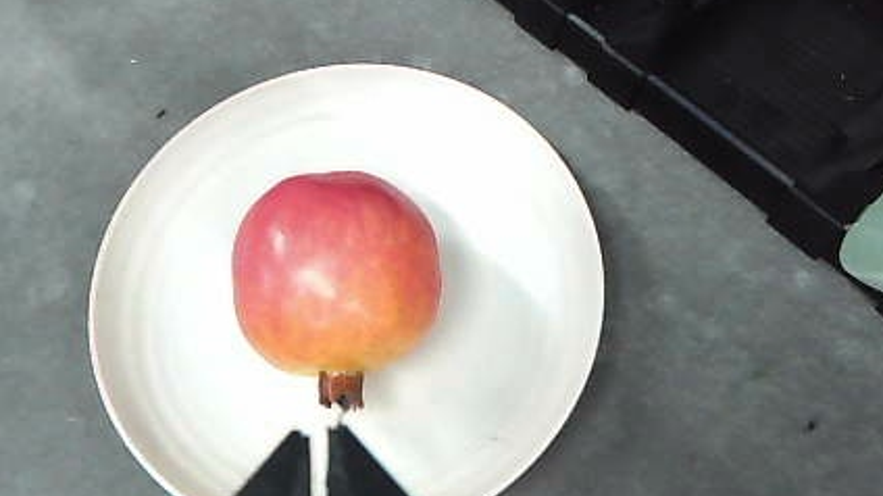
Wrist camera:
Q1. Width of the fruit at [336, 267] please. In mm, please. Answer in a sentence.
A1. The breadth of the fruit at [336, 267] is about 75 millimeters.

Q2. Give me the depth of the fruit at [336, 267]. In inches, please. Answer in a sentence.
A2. From the viewpoint of this photo, the fruit at [336, 267] is 12.4 inches away.

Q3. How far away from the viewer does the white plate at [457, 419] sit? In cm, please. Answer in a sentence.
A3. The range from the camera to the white plate at [457, 419] is 35.8 centimeters.

